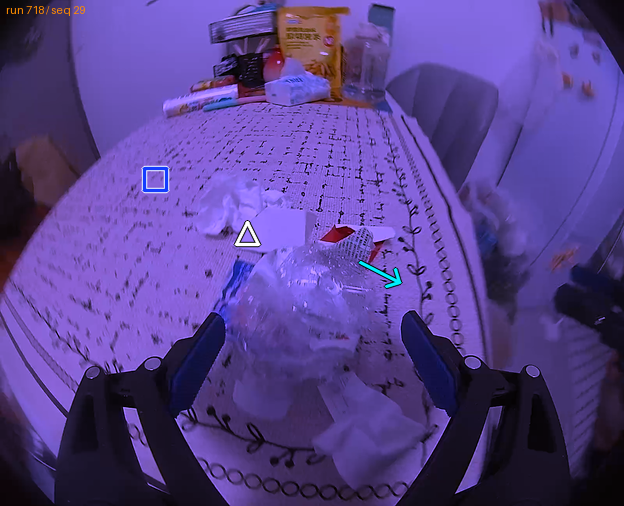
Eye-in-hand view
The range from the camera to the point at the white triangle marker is 0.191 m.
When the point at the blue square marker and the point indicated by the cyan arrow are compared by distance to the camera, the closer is the point indicated by the cyan arrow.
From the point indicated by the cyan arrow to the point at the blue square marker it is 0.328 m.
